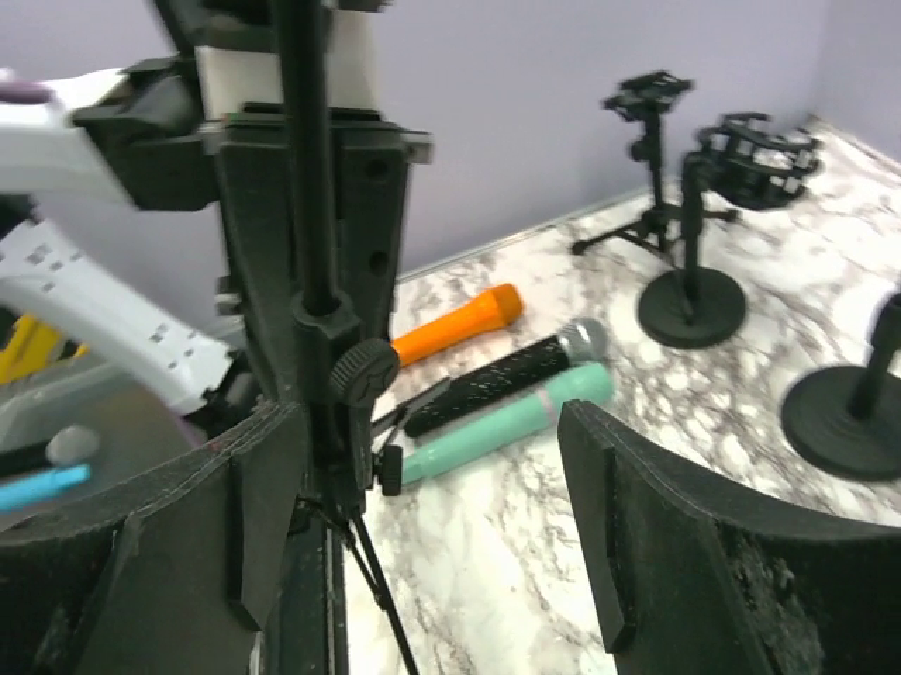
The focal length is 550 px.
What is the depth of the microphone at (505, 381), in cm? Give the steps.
Actual size ≈ 3.8 cm
Opposite edges: (496, 360), (510, 393)
Size in pixels = √((510 − 496)² + (393 − 360)²) = 36 px
Distance = focal length × actual size / size in pixels = 550 × 3.8 / 36 = 58.1 cm
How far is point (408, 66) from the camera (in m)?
0.632
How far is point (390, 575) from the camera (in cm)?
49.7
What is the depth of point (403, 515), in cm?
53.3
